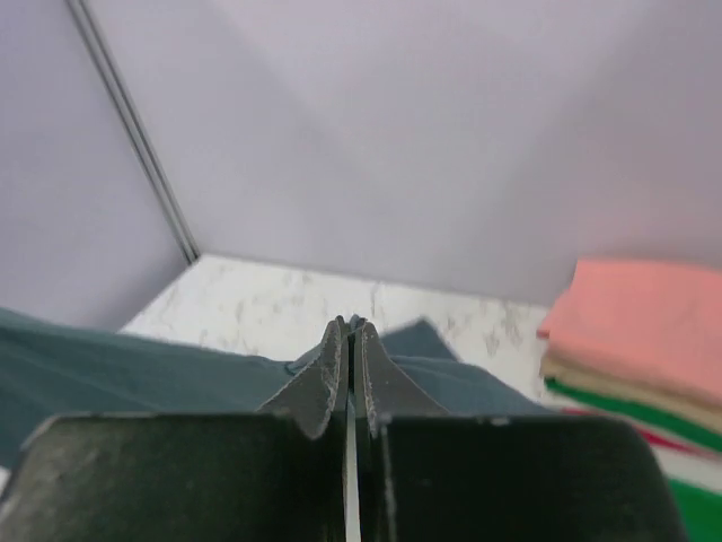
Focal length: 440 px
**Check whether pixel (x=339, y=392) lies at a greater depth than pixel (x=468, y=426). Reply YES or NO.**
YES

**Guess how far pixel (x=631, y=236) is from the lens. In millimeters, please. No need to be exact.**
656 millimetres

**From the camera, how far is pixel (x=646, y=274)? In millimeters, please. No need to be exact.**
612 millimetres

